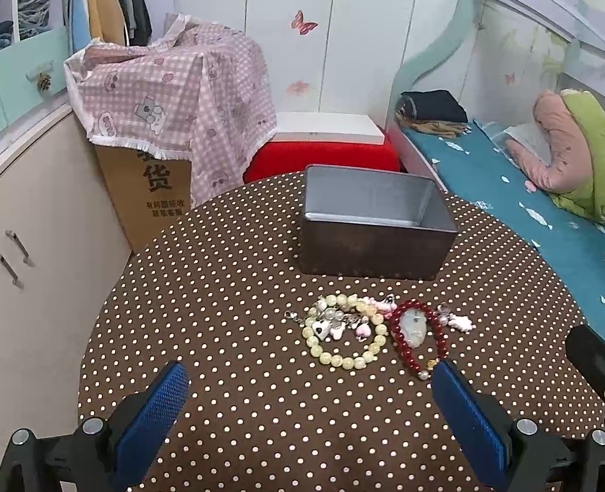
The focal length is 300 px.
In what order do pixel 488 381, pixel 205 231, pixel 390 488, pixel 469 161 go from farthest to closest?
1. pixel 469 161
2. pixel 205 231
3. pixel 488 381
4. pixel 390 488

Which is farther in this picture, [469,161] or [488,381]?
[469,161]

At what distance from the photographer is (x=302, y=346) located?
241 mm

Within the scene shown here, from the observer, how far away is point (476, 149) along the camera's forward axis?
4.211ft

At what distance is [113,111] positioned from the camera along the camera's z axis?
2.375ft

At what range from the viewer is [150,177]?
0.927 m

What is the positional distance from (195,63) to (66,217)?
22.65 inches

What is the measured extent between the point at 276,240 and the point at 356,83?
1438 millimetres

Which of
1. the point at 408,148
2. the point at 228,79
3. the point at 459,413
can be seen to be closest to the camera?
the point at 459,413

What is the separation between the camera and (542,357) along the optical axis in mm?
228

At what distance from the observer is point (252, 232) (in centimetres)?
33.9

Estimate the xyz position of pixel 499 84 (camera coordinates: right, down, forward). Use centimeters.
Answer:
(116.2, -101.7, 135.9)

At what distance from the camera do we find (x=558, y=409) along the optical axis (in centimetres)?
18.3

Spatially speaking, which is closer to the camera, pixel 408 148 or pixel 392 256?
pixel 392 256

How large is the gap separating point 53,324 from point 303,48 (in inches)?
60.48

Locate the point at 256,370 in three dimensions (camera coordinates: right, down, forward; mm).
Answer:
(-37, 97, 223)

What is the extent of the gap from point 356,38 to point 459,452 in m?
1.632

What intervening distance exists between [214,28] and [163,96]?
610mm

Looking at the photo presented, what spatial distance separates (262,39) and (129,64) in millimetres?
802

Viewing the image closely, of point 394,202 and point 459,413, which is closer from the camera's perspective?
point 459,413

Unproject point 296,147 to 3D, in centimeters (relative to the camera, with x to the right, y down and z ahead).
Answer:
(-2.7, -43.8, 130.1)

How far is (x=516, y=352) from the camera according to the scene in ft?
0.765

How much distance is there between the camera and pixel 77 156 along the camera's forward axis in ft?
2.408
